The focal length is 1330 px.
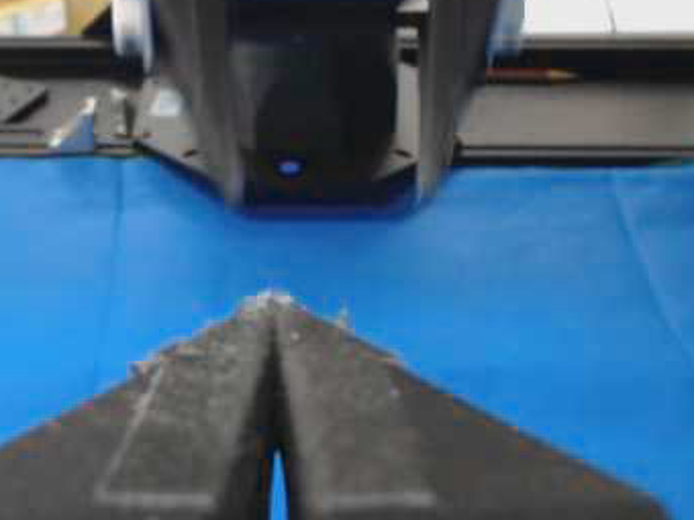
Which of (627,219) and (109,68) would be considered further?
(109,68)

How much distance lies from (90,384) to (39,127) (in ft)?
0.93

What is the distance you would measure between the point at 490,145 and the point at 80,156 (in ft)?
0.82

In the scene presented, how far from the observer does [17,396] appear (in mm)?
588

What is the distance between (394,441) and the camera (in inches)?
3.71

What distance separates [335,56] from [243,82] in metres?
0.06

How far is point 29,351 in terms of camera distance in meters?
0.62

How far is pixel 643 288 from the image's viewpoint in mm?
687

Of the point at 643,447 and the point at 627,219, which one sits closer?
the point at 643,447

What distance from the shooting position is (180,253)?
2.295 feet

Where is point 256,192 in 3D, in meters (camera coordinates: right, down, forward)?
(-0.051, -0.038, 0.743)

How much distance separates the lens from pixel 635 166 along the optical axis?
0.81m

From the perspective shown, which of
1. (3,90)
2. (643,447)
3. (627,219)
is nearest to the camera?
(643,447)

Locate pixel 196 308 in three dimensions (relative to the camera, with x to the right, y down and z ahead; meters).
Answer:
(-0.074, 0.024, 0.655)

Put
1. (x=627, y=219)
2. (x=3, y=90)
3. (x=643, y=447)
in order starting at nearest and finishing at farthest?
(x=643, y=447) → (x=627, y=219) → (x=3, y=90)

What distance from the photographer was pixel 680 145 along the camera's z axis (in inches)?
32.36

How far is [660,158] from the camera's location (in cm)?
81.1

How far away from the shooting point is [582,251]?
2.346 feet

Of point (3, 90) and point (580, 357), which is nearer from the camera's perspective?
point (580, 357)

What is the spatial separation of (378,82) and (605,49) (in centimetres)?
22.1

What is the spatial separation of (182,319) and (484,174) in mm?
229

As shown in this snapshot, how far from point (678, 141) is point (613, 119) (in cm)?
4.5

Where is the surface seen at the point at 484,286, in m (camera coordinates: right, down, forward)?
(0.070, 0.014, 0.684)
